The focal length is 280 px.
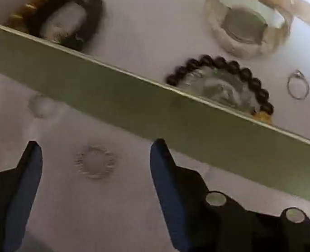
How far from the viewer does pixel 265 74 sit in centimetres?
18.6

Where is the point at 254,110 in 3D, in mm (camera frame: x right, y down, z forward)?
(65, -8, 174)

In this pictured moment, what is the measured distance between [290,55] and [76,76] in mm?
161

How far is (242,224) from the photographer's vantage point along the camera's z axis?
75mm

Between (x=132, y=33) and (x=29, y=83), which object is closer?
(x=29, y=83)

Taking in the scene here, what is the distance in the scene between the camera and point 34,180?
0.099 meters

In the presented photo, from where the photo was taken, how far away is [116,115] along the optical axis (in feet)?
0.499

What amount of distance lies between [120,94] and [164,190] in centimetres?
4.8

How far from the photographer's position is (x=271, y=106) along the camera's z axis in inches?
6.72

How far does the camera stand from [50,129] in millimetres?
169

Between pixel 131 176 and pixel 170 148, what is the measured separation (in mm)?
28

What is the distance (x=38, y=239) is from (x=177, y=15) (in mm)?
184

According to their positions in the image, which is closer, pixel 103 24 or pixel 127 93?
pixel 127 93

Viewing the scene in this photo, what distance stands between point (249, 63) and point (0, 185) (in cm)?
17.3

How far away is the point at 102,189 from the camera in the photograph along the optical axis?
15.8 cm

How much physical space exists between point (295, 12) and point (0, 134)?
0.204 metres

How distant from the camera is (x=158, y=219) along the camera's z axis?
15.3 cm

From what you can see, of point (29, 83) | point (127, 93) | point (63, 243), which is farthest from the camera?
point (29, 83)

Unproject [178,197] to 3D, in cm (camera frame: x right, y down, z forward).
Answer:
(0.8, 2.3, 8.8)

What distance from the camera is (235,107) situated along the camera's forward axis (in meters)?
0.175

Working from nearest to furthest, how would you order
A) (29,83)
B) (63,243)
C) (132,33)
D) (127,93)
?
(127,93) → (63,243) → (29,83) → (132,33)

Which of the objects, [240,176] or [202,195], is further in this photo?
[240,176]

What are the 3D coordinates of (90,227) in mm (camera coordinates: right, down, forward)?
(-34, 59, 150)
